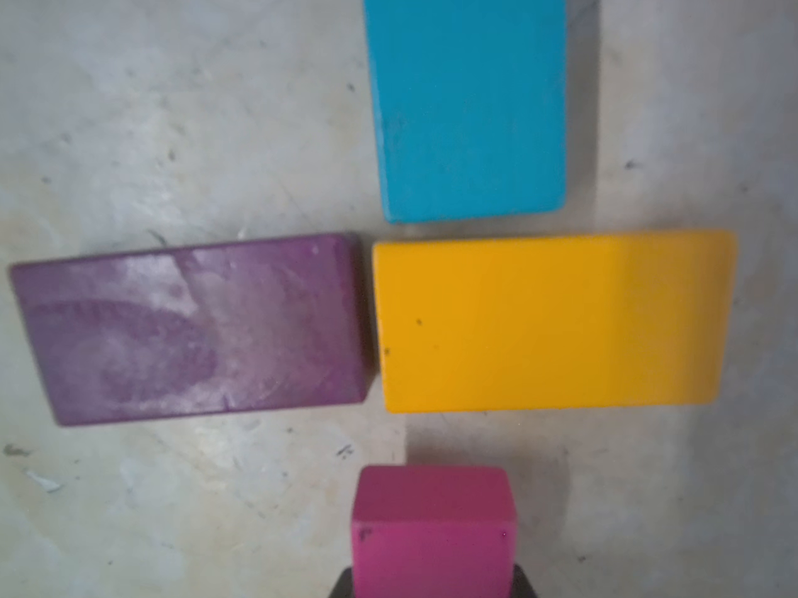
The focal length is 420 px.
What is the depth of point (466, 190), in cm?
7.0
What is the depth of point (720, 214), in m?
0.08
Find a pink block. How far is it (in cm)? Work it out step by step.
Position in the image: (435, 517)
Endpoints: (354, 576), (512, 576)
Size in the image = 512 − 354 = 158 px
Physical size ≈ 2.8 cm
Depth = focal length × physical size / size in the image = 420 × 2.8 / 158 = 7.4 cm
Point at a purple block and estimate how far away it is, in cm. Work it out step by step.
Position in the image: (225, 326)
Endpoints: (32, 347), (364, 316)
Size in the image = √((364 − 32)² + (347 − 316)²) = 333 px
Physical size ≈ 6.0 cm
Depth = focal length × physical size / size in the image = 420 × 6.0 / 333 = 7.6 cm
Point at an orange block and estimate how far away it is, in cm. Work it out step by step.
Position in the image: (561, 321)
Endpoints: (554, 237), (560, 407)
Size in the image = √((560 − 554)² + (407 − 237)²) = 170 px
Physical size ≈ 2.9 cm
Depth = focal length × physical size / size in the image = 420 × 2.9 / 170 = 7.2 cm
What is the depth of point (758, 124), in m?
0.08
